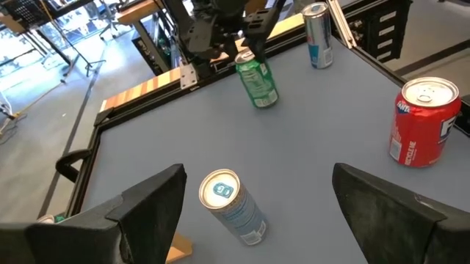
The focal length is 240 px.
Query: If the red can at (428,102) were shoved straight away from the green can at (253,70), which way would it slide in the camera's view, left or right?
Result: Right
Query: If the lens is focused on the red can at (428,102), should I tell the photographer to turn the focus farther or nearer to sharpen the green can at (253,70)?
Result: Farther
Query: Moving at the same steady speed straight from the camera, which could the gripper reach first, the green can at (253,70) or the red can at (428,102)?
Result: The red can
Query: Working rightmost-first in the camera view, which should be grasped before the other, the green can at (253,70) or the red can at (428,102)?
Result: The red can
